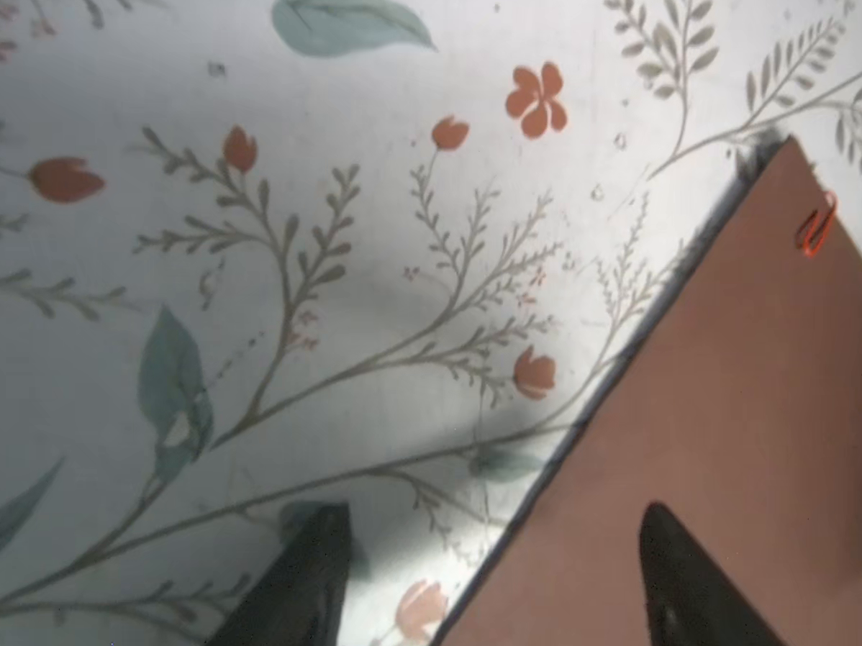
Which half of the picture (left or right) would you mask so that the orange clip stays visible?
left
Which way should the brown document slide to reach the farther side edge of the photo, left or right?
left
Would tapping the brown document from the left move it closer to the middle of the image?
no
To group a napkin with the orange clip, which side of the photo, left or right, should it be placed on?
right
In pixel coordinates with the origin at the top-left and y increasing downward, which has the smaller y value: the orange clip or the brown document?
the orange clip
